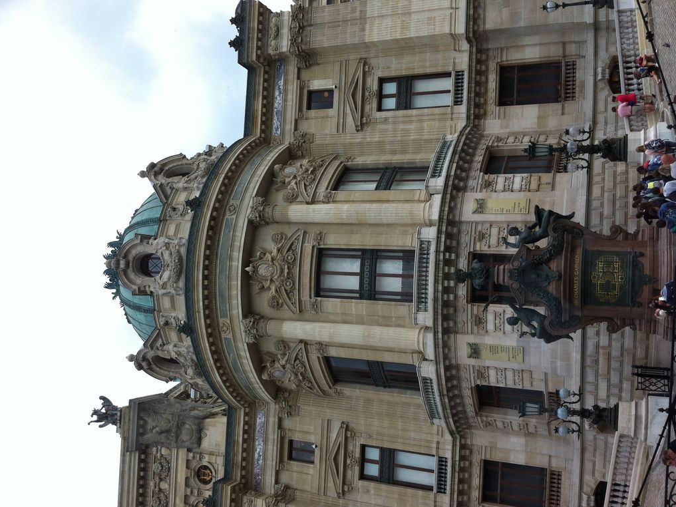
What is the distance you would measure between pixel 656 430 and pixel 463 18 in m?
15.9

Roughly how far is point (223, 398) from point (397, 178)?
11.6 metres

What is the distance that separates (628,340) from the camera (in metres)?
19.1

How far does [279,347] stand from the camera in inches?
984

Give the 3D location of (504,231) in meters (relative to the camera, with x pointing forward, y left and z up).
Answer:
(21.19, -5.51, 0.72)

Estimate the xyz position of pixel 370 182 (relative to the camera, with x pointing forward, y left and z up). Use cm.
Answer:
(2480, -125, 275)

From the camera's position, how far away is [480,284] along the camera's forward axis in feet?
58.6

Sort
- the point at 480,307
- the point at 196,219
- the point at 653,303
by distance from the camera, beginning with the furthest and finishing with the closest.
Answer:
the point at 196,219, the point at 480,307, the point at 653,303

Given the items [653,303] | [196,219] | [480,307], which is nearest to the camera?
[653,303]

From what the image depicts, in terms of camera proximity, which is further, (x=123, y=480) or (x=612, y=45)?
(x=123, y=480)

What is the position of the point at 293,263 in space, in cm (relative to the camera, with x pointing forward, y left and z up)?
(2431, 171, -39)

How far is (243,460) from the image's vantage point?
2686cm

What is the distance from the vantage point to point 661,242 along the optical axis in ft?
50.7

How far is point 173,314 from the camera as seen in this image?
2609cm

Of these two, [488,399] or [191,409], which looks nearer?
[488,399]

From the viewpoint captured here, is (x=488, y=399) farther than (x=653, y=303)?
Yes

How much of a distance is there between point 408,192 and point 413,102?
189 inches

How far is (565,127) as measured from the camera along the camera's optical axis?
76.7 ft

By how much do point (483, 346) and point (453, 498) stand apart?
6.21 m

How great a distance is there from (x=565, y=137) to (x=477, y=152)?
3142 mm

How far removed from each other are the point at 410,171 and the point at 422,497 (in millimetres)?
12382

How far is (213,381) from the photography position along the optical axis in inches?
1033

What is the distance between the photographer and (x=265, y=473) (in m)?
26.7
